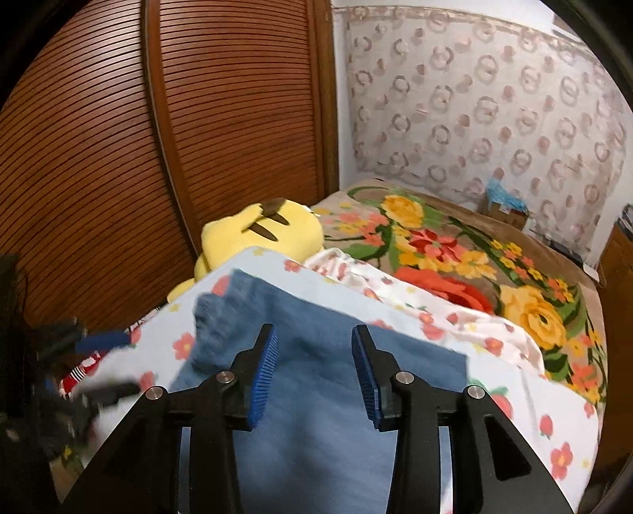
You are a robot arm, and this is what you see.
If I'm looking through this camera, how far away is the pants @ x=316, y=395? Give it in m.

0.212 m

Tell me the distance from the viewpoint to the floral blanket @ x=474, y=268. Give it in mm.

744 mm

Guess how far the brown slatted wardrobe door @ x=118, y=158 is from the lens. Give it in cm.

48.3 cm

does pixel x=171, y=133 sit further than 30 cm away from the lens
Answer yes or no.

yes

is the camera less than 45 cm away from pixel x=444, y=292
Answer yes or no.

no

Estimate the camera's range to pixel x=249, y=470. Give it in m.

0.158 m

